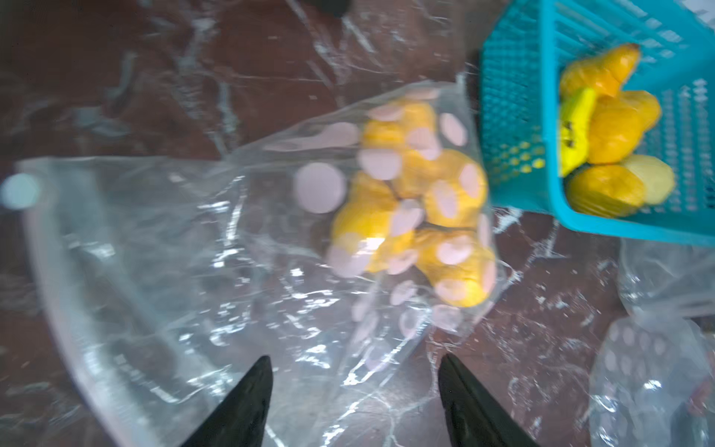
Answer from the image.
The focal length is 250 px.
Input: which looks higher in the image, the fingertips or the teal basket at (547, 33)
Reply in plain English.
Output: The teal basket at (547, 33) is higher in the image.
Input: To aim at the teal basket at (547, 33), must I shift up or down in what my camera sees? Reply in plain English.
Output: Judging by the wrist camera, the tool tip reaches alignment with the teal basket at (547, 33) by moving up.
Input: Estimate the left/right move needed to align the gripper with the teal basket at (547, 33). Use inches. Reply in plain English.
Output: The off-center distance of the teal basket at (547, 33) from the gripper centerline is 6.1 inches right.
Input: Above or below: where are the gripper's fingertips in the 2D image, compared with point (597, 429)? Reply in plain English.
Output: The gripper's fingertips appear above point (597, 429) in the 2D image.
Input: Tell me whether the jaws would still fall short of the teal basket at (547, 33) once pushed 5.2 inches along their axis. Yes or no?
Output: Yes.
